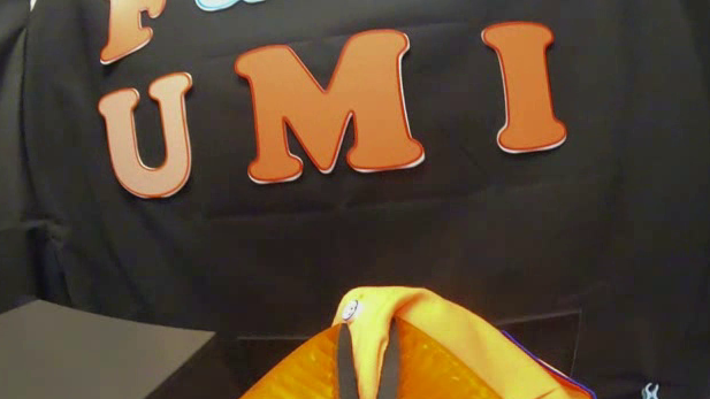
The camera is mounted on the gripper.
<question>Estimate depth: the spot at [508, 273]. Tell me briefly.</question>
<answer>Estimated at 78 cm.</answer>
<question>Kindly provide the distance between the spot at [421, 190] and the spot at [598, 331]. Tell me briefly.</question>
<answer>roughly 69 cm</answer>
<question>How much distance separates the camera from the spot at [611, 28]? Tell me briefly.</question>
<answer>65 cm from the camera.</answer>
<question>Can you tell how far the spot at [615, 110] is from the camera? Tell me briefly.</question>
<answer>Somewhere near 68 cm.</answer>
